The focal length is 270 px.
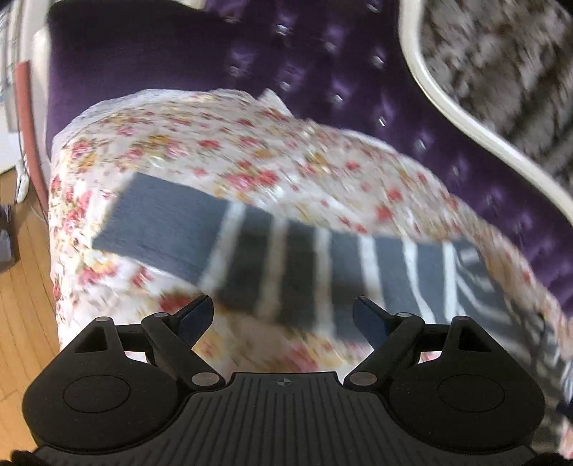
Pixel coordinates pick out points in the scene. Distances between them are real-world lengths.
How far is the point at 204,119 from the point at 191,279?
0.233 meters

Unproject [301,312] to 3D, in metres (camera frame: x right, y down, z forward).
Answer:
(0.012, 0.049, 0.175)

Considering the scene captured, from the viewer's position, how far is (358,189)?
0.311 meters

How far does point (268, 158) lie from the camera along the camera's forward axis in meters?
0.286

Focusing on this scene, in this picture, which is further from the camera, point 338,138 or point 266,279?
point 338,138

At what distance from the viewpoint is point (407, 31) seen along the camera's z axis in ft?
1.201

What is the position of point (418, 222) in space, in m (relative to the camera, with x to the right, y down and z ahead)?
(0.175, -0.022, 0.313)

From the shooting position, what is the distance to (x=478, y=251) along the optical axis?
0.934 ft

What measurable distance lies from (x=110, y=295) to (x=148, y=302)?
0.029 meters

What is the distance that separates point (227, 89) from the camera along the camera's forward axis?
421 millimetres

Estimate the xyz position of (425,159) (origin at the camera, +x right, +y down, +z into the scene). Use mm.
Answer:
(280, -157, 456)

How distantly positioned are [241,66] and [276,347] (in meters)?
0.480

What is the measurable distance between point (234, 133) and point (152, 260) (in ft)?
0.665

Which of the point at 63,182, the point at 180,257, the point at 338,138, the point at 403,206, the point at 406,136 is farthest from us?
the point at 406,136

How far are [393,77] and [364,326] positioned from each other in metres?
0.490

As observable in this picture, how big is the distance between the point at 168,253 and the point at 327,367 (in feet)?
0.433

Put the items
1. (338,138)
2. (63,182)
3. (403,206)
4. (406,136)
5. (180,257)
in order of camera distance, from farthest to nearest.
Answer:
1. (406,136)
2. (338,138)
3. (403,206)
4. (63,182)
5. (180,257)

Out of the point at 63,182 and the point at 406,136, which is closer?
the point at 63,182

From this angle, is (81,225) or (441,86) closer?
(81,225)

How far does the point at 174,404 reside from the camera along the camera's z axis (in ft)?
0.160

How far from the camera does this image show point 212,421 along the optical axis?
0.046 meters

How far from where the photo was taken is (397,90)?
1.386 feet

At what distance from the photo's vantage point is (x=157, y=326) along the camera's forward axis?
8.8 cm
